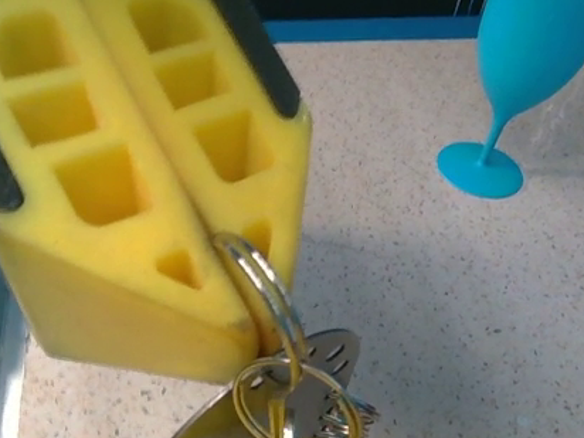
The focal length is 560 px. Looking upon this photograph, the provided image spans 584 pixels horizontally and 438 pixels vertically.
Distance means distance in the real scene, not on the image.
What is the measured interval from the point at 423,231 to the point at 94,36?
14.52 inches

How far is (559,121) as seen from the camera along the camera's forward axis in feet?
1.84

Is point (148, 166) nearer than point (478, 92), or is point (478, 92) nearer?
point (148, 166)

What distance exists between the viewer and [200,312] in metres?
0.07

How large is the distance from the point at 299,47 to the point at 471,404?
1.412 ft

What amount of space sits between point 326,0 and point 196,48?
642 millimetres

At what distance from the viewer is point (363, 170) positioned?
47.3cm

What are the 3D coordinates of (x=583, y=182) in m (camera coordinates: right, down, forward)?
(0.254, -0.032, 0.491)

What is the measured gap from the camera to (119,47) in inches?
3.28

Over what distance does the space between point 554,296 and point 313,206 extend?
0.19 metres

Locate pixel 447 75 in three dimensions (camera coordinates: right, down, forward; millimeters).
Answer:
(164, -151, 605)

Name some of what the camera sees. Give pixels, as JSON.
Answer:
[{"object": "keys", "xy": [330, 352]}]

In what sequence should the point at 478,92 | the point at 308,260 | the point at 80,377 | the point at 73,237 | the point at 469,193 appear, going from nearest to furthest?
the point at 73,237, the point at 80,377, the point at 308,260, the point at 469,193, the point at 478,92

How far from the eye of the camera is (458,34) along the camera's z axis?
698 millimetres

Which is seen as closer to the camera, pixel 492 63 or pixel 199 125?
pixel 199 125

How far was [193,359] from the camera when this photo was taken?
7.6 centimetres

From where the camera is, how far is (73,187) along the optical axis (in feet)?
0.24

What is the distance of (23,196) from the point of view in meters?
0.07
